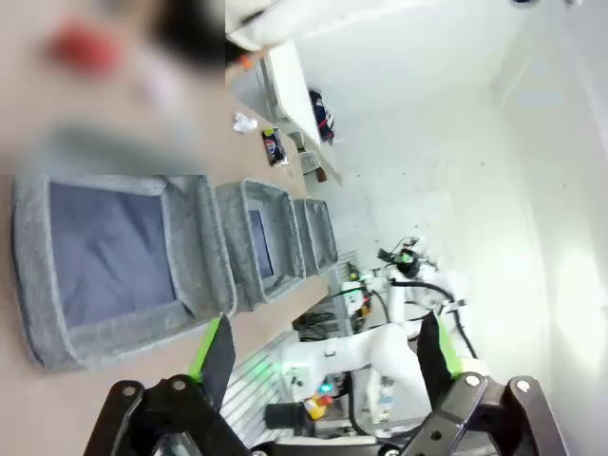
<question>How far away does the spot at (30, 358) sit from the point where this was shot? Answer in a sentence.</question>
<answer>From the look of it, the spot at (30, 358) is 22.5 centimeters from the camera.</answer>
<question>The spot at (570, 301) is how far from the camera? Answer in a sentence.</question>
<answer>The range from the camera to the spot at (570, 301) is 255.6 centimeters.</answer>
<question>Would you say the spot at (285, 92) or the spot at (168, 187) is farther from the camera? Answer in a sentence.</question>
<answer>As for the spot at (285, 92) and the spot at (168, 187), the farther away is the spot at (285, 92).</answer>
<question>Find which of the spot at (230, 218) and the spot at (180, 271) lies farther from the camera. Answer in a sentence.</question>
<answer>Comparing the spot at (230, 218) with the spot at (180, 271), the object at greater depth is the spot at (230, 218).</answer>
<question>Let me know whether the spot at (357, 205) is farther from the camera than 600 centimeters. Return a boolean.</question>
<answer>false</answer>
